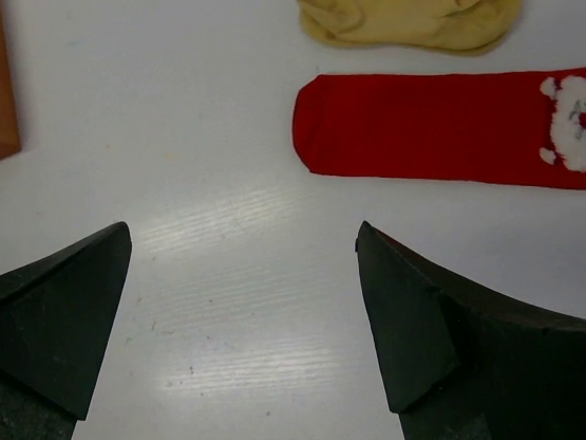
Should a hand pushing the red sock at (x=503, y=128) toward the gripper rest on its left side, camera's view?
no

Would the red sock at (x=503, y=128) be cut away before the middle if you cropped the photo bit by bit from its left side?
no

